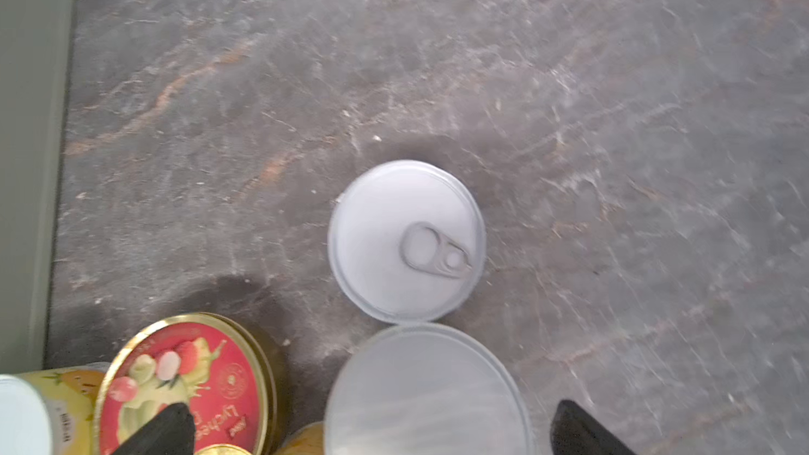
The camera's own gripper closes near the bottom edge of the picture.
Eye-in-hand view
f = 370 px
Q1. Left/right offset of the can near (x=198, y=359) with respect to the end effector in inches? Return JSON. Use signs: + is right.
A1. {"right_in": -3.6}

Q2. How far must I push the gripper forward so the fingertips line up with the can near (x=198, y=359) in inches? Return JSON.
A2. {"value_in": 3.3}

